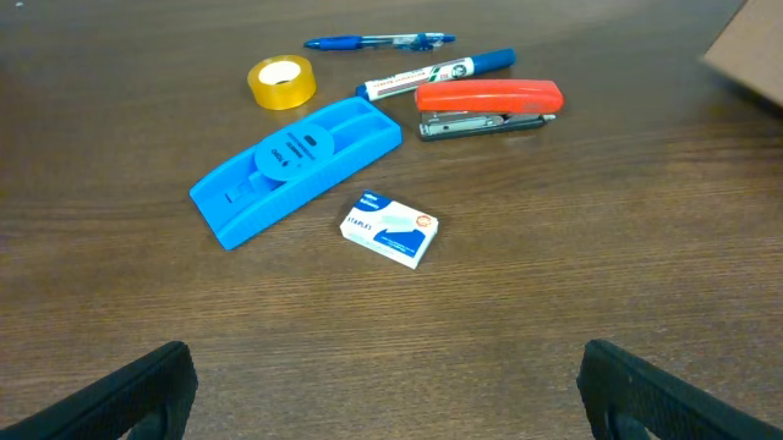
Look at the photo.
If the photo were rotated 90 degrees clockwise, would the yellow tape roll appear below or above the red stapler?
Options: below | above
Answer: above
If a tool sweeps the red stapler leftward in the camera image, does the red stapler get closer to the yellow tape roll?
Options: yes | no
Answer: yes
